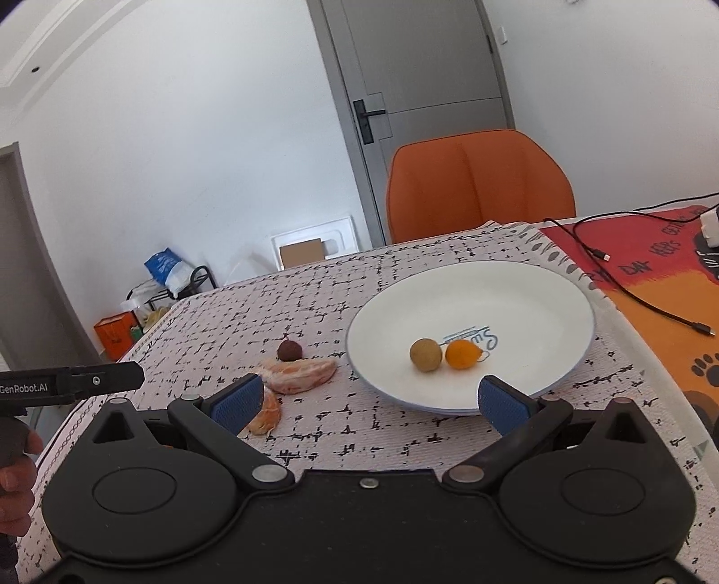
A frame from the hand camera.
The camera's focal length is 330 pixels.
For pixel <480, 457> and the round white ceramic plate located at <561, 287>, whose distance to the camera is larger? The round white ceramic plate located at <561, 287>
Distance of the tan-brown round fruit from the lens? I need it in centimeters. About 25.8 centimetres
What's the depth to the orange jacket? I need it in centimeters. Not found
